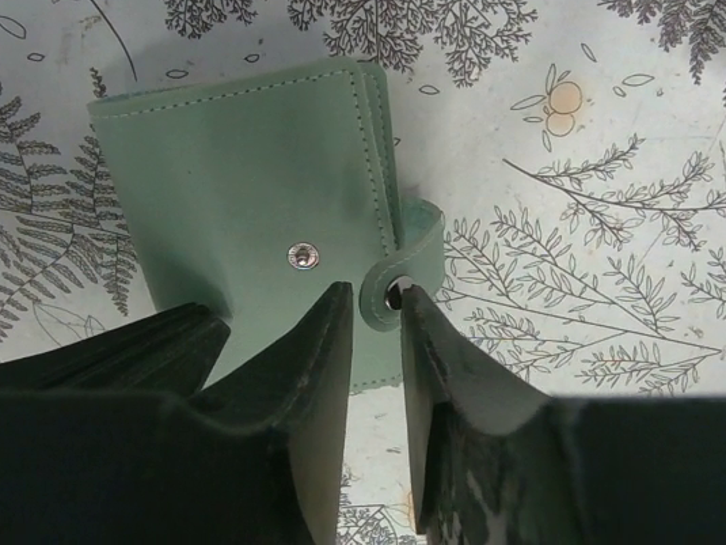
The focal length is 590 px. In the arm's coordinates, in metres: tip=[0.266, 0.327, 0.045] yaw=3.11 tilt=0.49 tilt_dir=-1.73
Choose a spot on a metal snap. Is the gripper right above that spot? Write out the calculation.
Metal snap: pixel (303, 252)
Going straight down, the gripper lands at: (373, 276)
Error right in the image ≈ -0.019 m
Error up in the image ≈ 0.004 m
Image right, in the arm's axes = (cos(yaw), sin(yaw)) = (cos(3.11), sin(3.11)) = (-1.000, 0.032)
Image up, in the arm's axes = (-sin(yaw), cos(yaw)) = (-0.032, -1.000)
Move = error right · image right + error up · image up = -0.019 · (-1.000, 0.032) + 0.004 · (-0.032, -1.000) = (0.019, -0.005) m
New position = tip + move = (0.266, 0.327) + (0.019, -0.005) = (0.285, 0.322) m
Distance to move = √(0.019² + (-0.005)²) = 0.01965 m
Lined up (within 0.02 m)? 0.01965 < 0.02, so yes
